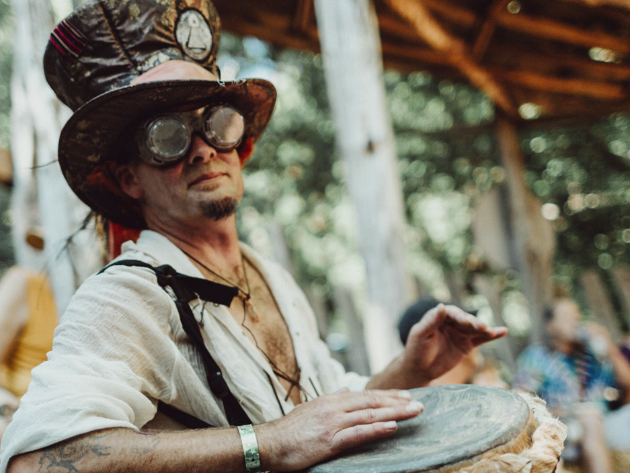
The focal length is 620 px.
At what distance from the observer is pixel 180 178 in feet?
5.80

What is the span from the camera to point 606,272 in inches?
351

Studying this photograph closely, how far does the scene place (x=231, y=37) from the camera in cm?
964

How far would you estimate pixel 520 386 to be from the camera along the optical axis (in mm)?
5483

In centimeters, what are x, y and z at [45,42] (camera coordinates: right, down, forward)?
(-148, -106, 340)

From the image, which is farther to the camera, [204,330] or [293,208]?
[293,208]

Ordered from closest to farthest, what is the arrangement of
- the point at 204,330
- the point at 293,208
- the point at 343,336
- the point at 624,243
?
the point at 204,330, the point at 343,336, the point at 624,243, the point at 293,208

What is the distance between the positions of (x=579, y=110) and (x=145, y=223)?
6675mm

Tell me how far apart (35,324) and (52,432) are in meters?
2.40

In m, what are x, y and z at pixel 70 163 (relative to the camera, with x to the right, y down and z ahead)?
(-0.71, -0.21, 1.79)

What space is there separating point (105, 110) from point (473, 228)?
6162 mm

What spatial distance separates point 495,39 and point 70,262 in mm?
5243

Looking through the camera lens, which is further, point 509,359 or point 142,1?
point 509,359

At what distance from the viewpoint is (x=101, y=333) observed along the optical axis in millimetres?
1319

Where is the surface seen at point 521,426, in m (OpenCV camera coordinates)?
(0.42, 0.38, 1.24)

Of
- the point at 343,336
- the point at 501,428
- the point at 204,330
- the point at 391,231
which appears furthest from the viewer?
the point at 343,336

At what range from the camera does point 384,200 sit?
3664 mm

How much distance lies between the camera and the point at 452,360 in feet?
6.37

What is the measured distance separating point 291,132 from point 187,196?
816 centimetres

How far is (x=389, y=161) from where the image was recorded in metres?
3.77

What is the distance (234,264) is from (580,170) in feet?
27.8

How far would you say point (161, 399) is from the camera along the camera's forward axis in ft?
4.66

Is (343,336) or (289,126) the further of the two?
(289,126)
